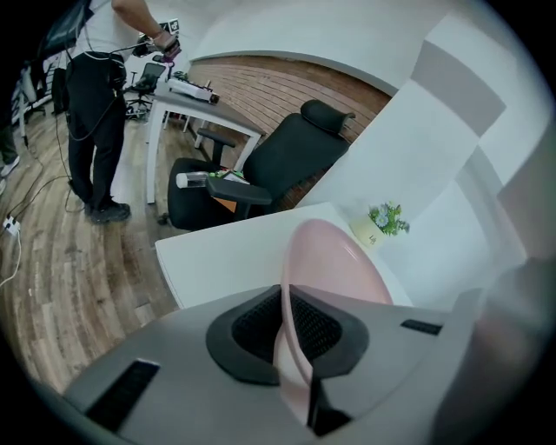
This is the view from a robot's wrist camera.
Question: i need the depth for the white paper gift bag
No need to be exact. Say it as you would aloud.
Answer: Not found.

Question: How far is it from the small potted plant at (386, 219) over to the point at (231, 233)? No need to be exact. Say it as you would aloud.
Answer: Forty-one centimetres.

